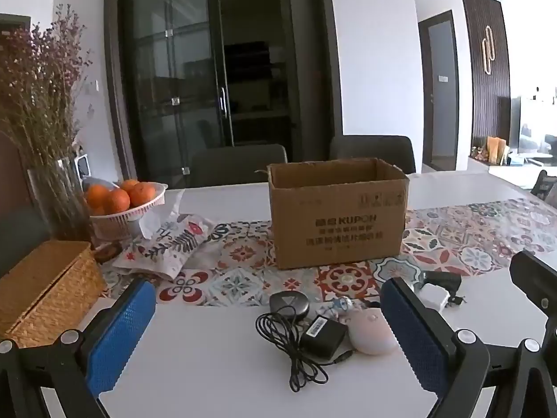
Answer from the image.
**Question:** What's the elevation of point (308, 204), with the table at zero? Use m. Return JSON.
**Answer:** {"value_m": 0.13}

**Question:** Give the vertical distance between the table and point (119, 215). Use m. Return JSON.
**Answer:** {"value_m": 0.07}

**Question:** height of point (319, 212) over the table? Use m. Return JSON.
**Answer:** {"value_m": 0.11}

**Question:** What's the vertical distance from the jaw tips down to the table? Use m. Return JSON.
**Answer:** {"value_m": 0.21}

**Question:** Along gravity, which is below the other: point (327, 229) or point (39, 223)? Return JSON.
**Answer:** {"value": "point (327, 229)"}

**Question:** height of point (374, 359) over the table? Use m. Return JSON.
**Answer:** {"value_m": 0.00}

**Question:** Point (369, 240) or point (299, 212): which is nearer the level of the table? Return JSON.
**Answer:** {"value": "point (369, 240)"}

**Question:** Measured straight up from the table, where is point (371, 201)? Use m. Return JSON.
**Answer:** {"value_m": 0.12}

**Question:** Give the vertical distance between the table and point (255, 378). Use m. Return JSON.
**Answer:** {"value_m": 0.00}

